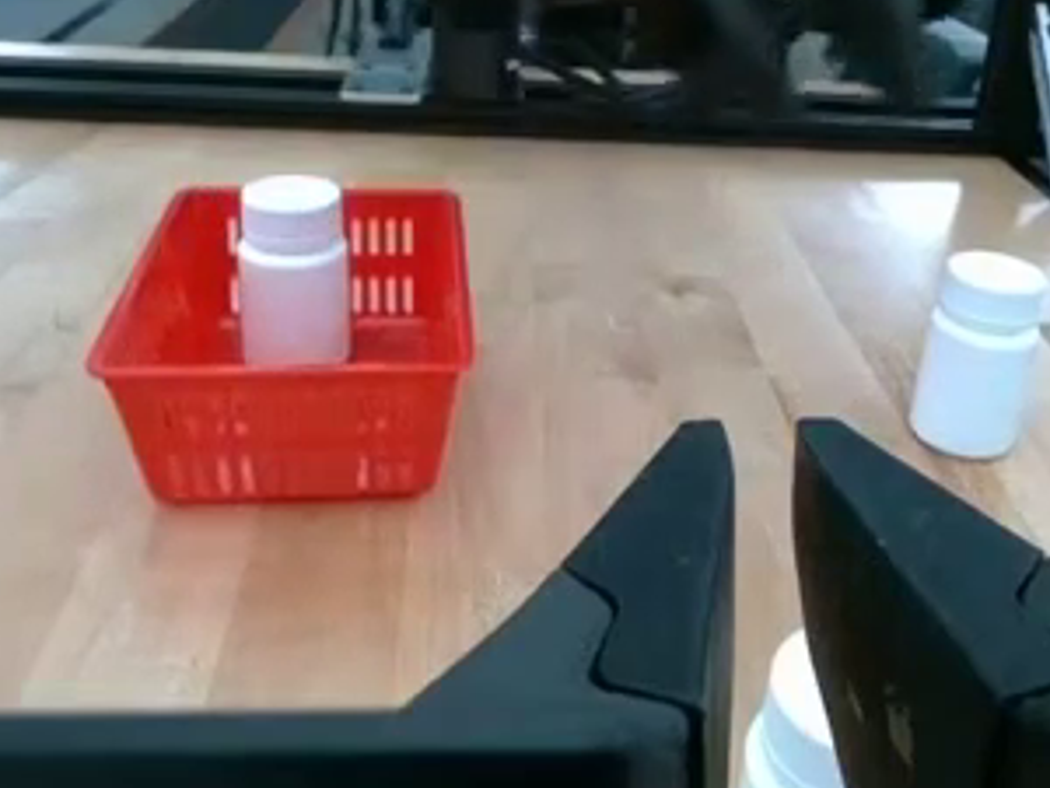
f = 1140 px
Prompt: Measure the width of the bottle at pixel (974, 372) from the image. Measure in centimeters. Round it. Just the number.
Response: 4

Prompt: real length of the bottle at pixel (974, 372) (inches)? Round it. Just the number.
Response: 3

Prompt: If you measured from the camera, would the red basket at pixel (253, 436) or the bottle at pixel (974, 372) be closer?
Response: red basket

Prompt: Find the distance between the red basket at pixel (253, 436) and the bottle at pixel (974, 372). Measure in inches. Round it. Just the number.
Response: 10

